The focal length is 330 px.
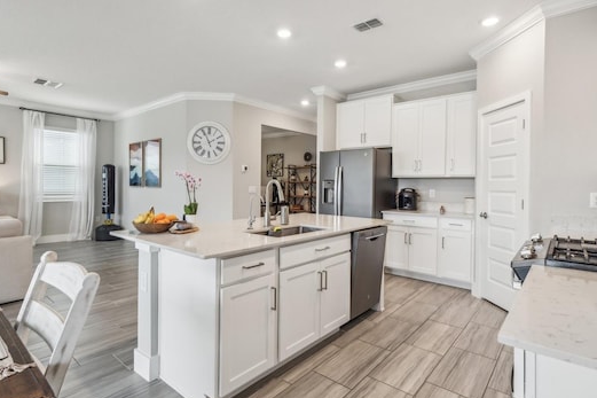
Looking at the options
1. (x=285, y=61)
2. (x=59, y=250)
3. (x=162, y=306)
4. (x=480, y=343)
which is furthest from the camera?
(x=59, y=250)

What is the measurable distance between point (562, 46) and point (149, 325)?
3.69 m

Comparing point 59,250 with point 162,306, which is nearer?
point 162,306

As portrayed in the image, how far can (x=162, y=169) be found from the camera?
574cm

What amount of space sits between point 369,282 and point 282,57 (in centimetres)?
260

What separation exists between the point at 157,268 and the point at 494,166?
324cm

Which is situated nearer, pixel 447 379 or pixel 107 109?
pixel 447 379

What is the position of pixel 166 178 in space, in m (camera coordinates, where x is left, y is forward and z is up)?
(2.34, 5.66, 0.37)

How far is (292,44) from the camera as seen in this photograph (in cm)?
332

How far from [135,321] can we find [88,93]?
4.13m

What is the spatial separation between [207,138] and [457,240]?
12.8 ft

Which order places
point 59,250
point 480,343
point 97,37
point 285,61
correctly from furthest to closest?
point 59,250, point 285,61, point 97,37, point 480,343

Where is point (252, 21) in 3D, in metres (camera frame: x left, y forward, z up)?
(0.41, 2.85, 1.58)

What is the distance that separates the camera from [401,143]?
14.7 feet

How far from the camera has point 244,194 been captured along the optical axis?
18.2ft

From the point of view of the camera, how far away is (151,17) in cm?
276

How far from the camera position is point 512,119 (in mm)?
3114

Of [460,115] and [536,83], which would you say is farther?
[460,115]

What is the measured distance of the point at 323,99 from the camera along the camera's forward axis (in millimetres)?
4859

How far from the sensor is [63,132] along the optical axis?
6.24 meters

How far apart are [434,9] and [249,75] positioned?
7.87 feet

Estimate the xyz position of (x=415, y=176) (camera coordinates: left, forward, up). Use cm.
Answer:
(-155, 442, 31)

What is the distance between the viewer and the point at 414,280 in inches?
170
